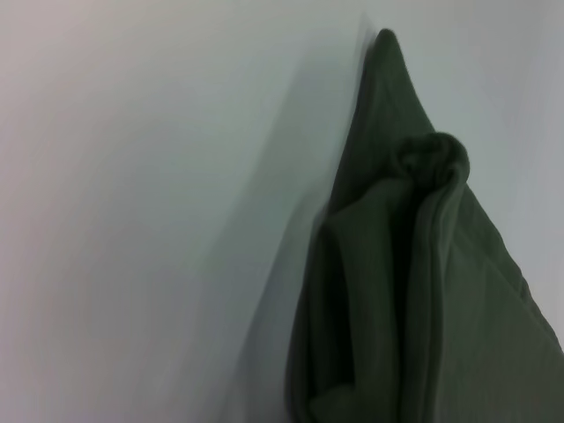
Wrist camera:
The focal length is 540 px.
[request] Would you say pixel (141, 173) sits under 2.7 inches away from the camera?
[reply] No
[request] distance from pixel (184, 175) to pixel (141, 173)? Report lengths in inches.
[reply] About 0.6 inches
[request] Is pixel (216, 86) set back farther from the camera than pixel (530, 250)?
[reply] No
